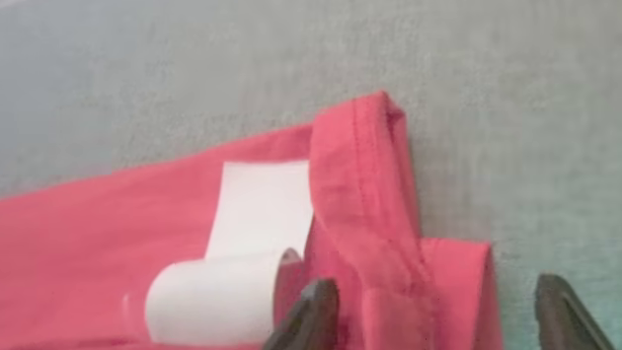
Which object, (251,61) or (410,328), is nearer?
(410,328)

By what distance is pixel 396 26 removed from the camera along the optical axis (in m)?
0.200

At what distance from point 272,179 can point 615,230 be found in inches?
3.72

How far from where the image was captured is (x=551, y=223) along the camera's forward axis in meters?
0.120

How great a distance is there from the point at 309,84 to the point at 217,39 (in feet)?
0.220

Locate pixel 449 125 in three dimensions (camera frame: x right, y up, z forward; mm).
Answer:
(44, 16, 154)

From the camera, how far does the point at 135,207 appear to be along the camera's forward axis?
0.528 feet

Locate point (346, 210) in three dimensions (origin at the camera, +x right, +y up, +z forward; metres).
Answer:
(0.008, -0.008, 0.119)

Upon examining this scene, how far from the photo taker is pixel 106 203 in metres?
0.167

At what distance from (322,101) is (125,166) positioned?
76 mm

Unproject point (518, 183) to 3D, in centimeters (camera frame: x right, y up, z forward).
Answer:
(5.8, -0.2, 13.1)

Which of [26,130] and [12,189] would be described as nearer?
[12,189]

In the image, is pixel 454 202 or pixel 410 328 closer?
pixel 410 328

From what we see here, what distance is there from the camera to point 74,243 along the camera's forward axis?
0.160m

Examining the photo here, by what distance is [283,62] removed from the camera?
209mm

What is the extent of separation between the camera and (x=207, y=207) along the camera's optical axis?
149 millimetres

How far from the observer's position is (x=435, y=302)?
10.4 centimetres

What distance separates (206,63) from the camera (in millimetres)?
230

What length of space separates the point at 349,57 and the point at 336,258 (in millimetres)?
102

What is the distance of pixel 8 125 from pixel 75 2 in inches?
4.83

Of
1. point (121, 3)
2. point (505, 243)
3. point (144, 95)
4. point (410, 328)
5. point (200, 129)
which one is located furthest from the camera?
point (121, 3)

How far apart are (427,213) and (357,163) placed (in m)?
0.026

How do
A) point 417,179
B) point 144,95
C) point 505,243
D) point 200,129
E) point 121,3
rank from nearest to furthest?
point 505,243 → point 417,179 → point 200,129 → point 144,95 → point 121,3
